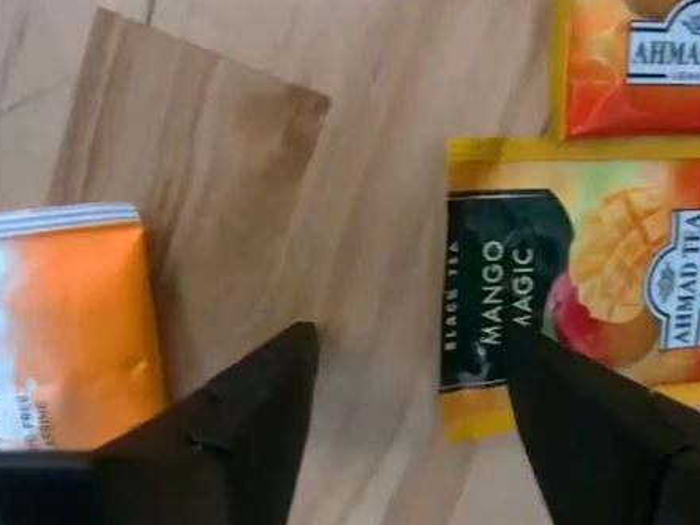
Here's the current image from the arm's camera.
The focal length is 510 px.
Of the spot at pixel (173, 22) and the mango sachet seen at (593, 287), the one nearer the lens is the spot at pixel (173, 22).
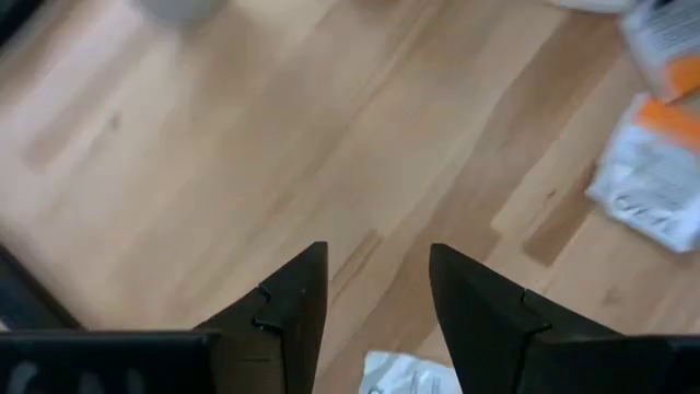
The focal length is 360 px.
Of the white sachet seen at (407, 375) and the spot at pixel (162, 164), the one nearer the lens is the white sachet seen at (407, 375).
